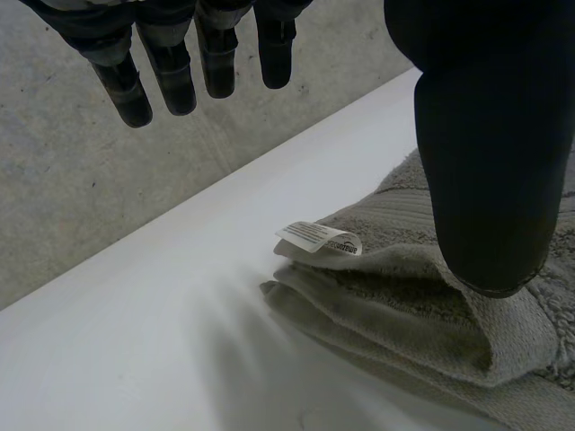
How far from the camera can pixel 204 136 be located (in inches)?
24.82

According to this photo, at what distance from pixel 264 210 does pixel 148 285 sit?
0.525 feet

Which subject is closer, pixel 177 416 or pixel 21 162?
pixel 177 416

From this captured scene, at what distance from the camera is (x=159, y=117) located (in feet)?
1.93

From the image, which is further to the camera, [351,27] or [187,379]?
[351,27]

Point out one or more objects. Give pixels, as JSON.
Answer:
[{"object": "little white label", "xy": [316, 237]}]

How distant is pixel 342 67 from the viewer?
72.8cm

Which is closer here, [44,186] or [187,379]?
[187,379]

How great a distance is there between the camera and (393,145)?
46.3 cm

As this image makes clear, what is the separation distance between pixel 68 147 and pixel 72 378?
0.38 m

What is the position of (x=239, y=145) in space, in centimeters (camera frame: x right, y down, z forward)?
(-9.2, -13.8, 66.3)

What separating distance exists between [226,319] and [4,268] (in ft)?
1.51

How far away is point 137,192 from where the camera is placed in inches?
23.54

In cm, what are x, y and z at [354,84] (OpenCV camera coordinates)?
(14.1, -28.5, 74.9)

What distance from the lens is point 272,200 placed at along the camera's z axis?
463mm

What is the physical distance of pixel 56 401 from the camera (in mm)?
273

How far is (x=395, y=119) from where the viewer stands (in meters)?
0.54

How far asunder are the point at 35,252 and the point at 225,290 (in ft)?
1.35
